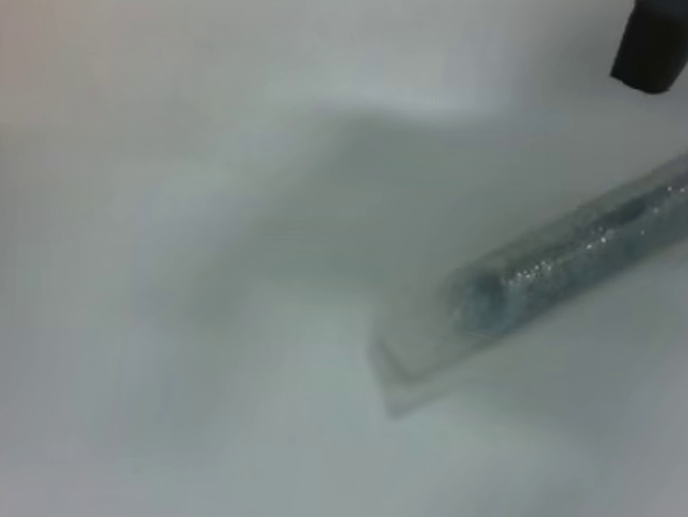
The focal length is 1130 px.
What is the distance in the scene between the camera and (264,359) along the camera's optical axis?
225 millimetres

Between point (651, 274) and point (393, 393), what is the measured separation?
0.060 metres

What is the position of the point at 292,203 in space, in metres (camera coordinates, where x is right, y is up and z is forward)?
(-0.011, 0.012, 0.241)

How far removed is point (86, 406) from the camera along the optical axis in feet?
0.714

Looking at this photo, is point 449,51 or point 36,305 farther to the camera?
point 449,51

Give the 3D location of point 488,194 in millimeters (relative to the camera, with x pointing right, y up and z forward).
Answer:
(31, 14, 246)

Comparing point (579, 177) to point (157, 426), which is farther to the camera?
point (579, 177)

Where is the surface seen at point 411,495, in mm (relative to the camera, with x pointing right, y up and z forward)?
(13, -45, 214)

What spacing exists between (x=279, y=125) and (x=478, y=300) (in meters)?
0.060

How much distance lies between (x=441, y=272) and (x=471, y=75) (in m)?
0.050

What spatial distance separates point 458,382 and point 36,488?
0.277ft

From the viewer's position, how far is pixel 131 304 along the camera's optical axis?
22.8 centimetres

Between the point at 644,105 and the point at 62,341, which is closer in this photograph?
the point at 62,341

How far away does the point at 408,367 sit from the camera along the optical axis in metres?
0.226

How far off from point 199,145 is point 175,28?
0.106 feet

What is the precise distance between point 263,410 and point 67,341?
4.2cm

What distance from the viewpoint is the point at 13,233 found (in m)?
0.234

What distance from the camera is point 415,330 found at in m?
0.230

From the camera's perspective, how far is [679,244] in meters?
0.243

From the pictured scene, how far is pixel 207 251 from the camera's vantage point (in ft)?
0.771

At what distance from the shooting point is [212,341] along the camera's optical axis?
22.6 centimetres
